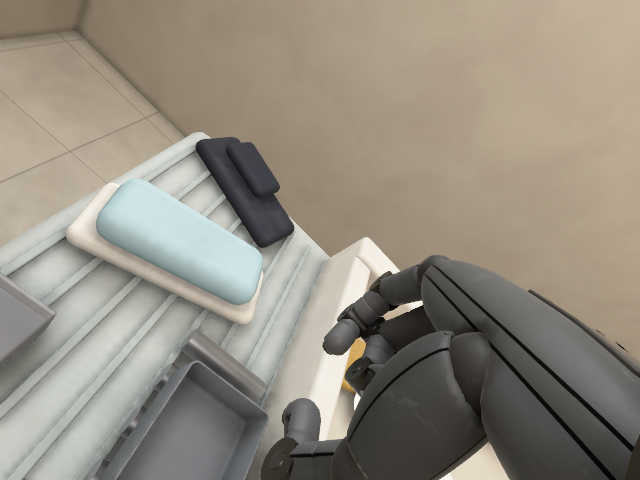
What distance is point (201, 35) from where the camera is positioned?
58.68 inches

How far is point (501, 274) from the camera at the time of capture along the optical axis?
1.763 meters

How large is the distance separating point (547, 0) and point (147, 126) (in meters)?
1.707

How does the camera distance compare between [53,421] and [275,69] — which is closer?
[53,421]

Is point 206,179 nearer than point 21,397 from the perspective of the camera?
No

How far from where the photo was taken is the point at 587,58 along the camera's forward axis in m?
1.171

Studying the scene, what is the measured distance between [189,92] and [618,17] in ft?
5.553

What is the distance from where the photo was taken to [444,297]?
0.093 meters

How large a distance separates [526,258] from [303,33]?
145.1cm

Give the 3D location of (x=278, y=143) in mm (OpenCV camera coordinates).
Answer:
(-206, -478, 1688)

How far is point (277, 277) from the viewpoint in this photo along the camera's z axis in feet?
2.314

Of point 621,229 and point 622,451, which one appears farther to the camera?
point 621,229

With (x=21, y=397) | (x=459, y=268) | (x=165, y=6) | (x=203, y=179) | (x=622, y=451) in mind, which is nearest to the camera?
(x=622, y=451)

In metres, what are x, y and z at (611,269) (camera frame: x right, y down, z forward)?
(1.353, 0.137, 1.582)

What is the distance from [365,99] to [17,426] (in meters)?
1.447

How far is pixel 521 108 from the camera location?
1.311 m

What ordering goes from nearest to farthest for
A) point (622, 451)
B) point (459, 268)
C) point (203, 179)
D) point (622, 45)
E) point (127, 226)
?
point (622, 451)
point (459, 268)
point (127, 226)
point (203, 179)
point (622, 45)

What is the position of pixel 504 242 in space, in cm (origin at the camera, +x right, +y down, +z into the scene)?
(89.6, 1.2, 165.5)

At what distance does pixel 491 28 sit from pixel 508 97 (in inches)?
9.99

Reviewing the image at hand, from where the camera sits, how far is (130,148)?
1555mm

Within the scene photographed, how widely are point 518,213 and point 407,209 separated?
0.491 m

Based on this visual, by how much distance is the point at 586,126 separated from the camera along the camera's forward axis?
4.218ft

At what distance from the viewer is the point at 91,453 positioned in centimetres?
38.3
